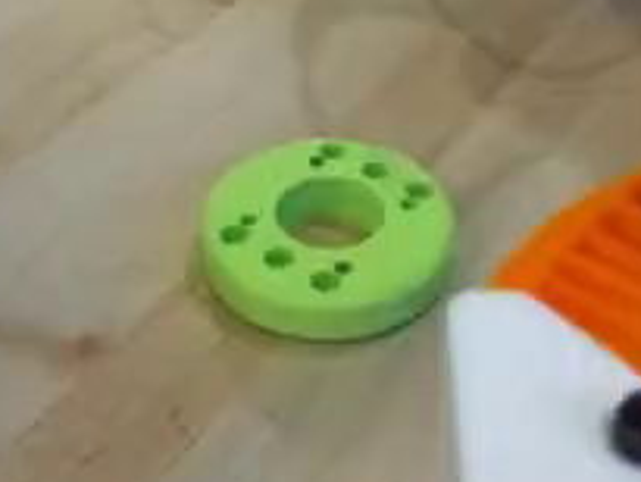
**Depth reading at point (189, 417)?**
Approx. 35.7 cm.

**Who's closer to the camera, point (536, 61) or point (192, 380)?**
Point (192, 380).

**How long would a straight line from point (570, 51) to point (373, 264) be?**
Approx. 19.1 cm.

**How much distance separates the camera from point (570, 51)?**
Approx. 51.4 cm.

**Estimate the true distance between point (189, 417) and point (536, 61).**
Approx. 24.4 cm.

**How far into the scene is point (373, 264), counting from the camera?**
Approx. 38.0 cm.

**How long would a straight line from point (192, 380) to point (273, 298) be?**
Approx. 3.6 cm.

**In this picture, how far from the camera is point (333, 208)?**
Approx. 41.5 cm.

